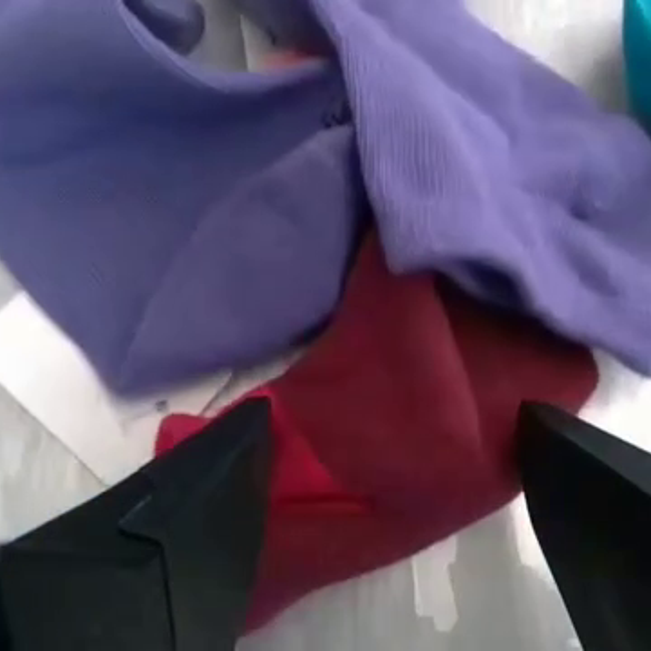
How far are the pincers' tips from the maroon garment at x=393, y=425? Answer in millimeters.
6mm

